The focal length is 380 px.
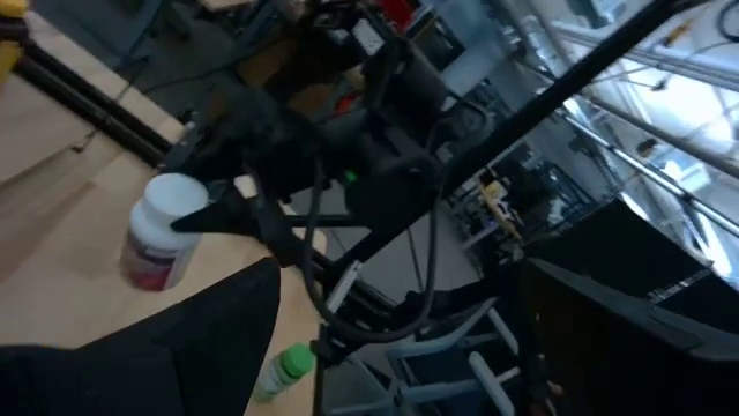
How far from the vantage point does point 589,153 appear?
4.764 m

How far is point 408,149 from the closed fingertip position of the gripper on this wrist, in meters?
0.208

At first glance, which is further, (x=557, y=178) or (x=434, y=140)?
(x=557, y=178)

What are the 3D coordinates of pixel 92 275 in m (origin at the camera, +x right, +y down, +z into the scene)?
(-0.363, 0.083, 0.482)

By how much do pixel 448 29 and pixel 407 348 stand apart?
14.665 feet

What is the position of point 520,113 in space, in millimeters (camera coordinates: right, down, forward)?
(269, -177, 675)

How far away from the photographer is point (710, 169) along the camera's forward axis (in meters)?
3.466

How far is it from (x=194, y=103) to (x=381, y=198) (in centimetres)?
270.7

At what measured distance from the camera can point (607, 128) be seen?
4577 millimetres

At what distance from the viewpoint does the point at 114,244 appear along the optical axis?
53.3 cm

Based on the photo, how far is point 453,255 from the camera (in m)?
4.858

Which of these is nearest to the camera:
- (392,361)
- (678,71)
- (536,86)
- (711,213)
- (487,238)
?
(392,361)

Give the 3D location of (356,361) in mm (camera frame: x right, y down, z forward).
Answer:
(-86, 827, 2067)

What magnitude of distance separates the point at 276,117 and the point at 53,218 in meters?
0.403

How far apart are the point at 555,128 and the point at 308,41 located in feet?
16.987

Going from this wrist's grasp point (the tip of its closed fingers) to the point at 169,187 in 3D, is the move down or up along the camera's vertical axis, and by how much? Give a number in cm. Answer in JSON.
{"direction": "up", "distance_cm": 4.1}

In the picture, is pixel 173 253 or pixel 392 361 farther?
pixel 392 361

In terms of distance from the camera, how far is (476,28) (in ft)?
15.652

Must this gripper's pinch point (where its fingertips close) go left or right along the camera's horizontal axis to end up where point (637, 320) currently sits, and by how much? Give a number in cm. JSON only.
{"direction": "right", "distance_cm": 3.9}

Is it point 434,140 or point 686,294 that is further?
point 686,294

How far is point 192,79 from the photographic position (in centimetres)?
273.8

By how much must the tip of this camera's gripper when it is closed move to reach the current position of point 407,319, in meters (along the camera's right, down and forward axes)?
(0.081, 0.260, 0.859)

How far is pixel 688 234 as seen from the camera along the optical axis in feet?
12.530

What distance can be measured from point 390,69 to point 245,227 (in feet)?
0.613

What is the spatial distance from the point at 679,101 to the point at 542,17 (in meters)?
1.765

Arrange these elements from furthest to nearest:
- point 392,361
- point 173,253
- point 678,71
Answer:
1. point 678,71
2. point 392,361
3. point 173,253

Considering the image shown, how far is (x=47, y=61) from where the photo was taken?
62.6 centimetres
